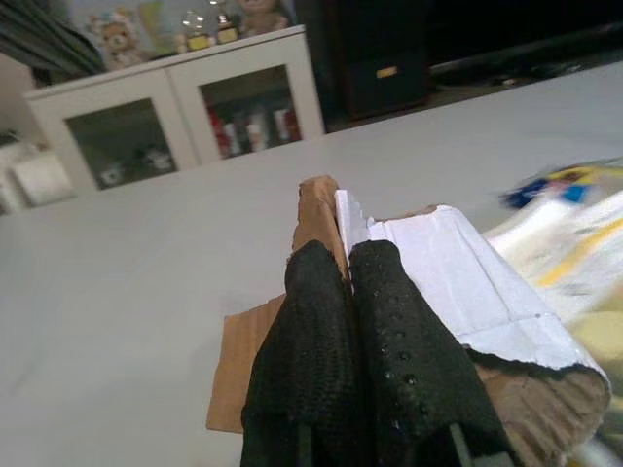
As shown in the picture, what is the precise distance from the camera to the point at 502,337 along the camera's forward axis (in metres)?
0.094

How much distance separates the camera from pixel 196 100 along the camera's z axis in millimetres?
989

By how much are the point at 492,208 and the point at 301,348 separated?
0.295 m

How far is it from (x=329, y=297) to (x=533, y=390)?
5.3cm

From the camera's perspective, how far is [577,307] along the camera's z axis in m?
0.148

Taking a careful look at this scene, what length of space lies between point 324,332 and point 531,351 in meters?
0.054

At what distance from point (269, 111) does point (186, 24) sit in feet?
1.152

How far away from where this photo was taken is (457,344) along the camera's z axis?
0.065 m

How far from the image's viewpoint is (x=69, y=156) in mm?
1033

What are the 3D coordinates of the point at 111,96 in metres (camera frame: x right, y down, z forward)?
(-0.508, -0.339, 0.978)

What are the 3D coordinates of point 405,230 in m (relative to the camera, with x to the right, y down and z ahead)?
(0.031, -0.001, 0.136)

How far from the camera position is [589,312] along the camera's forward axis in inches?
5.70

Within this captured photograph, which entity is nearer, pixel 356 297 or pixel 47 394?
pixel 356 297

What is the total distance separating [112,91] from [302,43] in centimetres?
48.5

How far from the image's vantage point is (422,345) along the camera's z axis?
6.2 centimetres

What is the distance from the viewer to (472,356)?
104mm

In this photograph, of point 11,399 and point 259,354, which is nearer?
point 259,354

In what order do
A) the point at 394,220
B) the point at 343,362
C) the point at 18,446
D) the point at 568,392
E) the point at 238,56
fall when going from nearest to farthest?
the point at 343,362 < the point at 568,392 < the point at 394,220 < the point at 18,446 < the point at 238,56

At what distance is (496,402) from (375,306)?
0.132ft

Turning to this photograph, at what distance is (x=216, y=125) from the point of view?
40.98 inches

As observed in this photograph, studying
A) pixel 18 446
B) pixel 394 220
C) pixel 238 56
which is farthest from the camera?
pixel 238 56

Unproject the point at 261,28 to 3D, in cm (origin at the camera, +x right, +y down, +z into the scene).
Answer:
(-14.6, -55.3, 106.5)

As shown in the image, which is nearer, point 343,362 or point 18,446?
point 343,362
